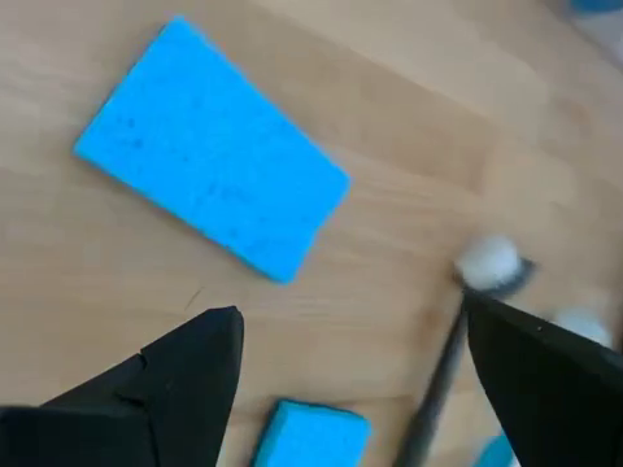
<question>Need to know the nearer one: the surface at [146, 113] or the surface at [493, 380].
A: the surface at [493, 380]
B: the surface at [146, 113]</question>
<answer>A</answer>
<question>What's the 3D distance the blue sponge at [213, 201] to the surface at [317, 276]?
A: 4.7 centimetres
B: 7.5 centimetres
C: 1.9 centimetres
D: 3.0 centimetres</question>
<answer>B</answer>
<question>For the surface at [317, 276] and the blue sponge at [213, 201], which is farther from the camera?
A: the surface at [317, 276]
B: the blue sponge at [213, 201]</question>
<answer>A</answer>
<question>Is it the surface at [13, 190] or the surface at [297, 391] that's farther from the camera?
A: the surface at [297, 391]
B: the surface at [13, 190]</question>
<answer>A</answer>
<question>From the camera, how far is the surface at [292, 432]?
A: 21.5 centimetres
B: 10.2 centimetres
C: 45.2 centimetres</question>
<answer>A</answer>
